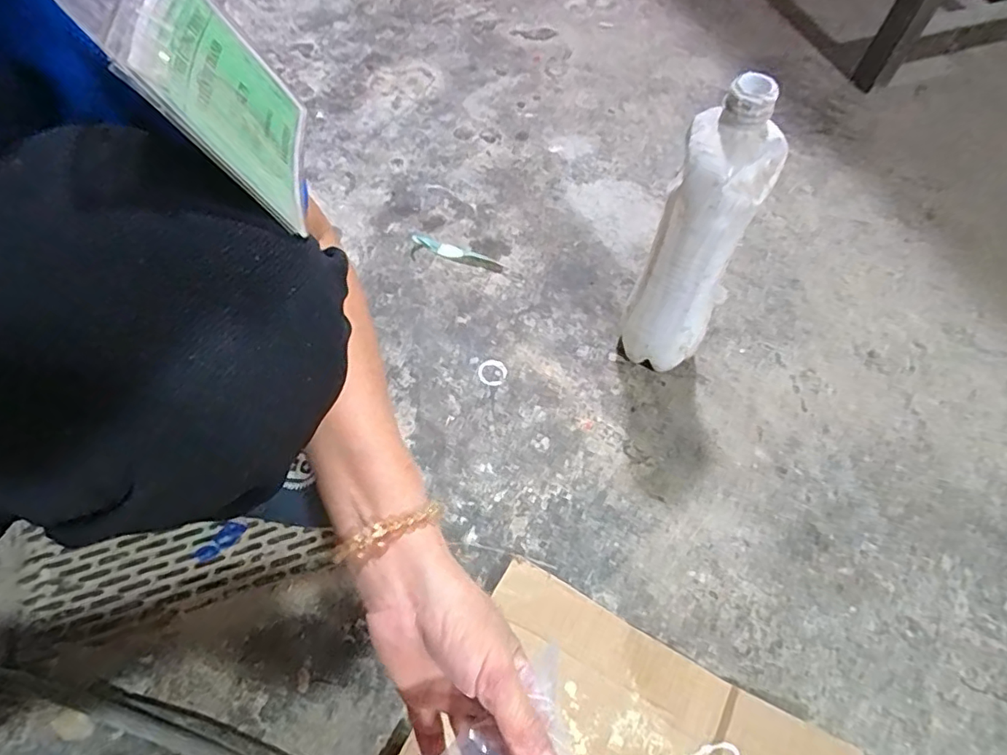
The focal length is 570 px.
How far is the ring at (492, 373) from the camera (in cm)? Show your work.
Endpoints: (476, 373), (508, 373)
True span ~ 3.3 cm
Span in the image = 508 - 476 = 32 px
Depth = focal length * true span / span in the image = 570 * 3.3 / 32 = 58.8 cm
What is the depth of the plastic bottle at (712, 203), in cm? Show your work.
Endpoints: (763, 73), (657, 372)
True span ~ 26.8 cm
Span in the image = sqrt((763 - 657)**2 + (372 - 73)**2) = 317 px
Depth = focal length * true span / span in the image = 570 * 26.8 / 317 = 48.2 cm
